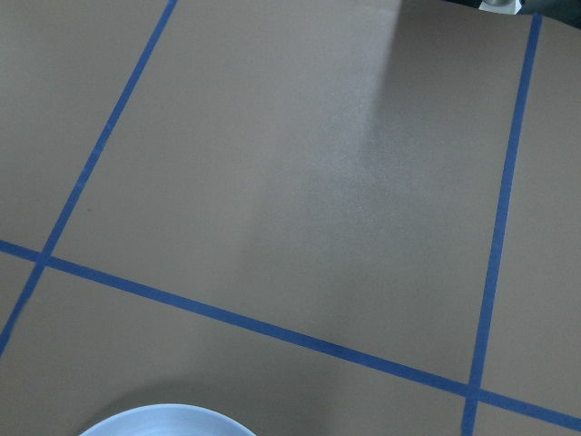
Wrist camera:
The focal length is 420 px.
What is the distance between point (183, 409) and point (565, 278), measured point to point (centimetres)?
about 35 cm
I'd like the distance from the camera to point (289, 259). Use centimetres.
about 39 cm
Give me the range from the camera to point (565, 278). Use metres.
about 0.38 m
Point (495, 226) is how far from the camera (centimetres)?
about 39 cm
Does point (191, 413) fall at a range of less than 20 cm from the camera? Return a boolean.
false
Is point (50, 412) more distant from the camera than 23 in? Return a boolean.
false
